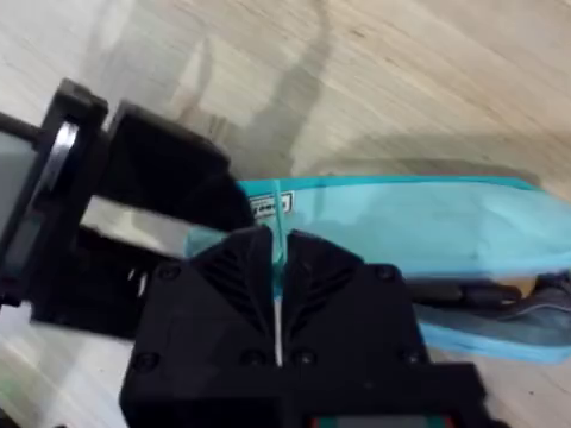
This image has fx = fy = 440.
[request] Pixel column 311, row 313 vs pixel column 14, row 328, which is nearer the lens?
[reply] pixel column 311, row 313
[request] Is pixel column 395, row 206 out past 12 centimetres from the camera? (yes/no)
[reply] Yes
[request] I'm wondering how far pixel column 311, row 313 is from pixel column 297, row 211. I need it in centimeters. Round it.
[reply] 10
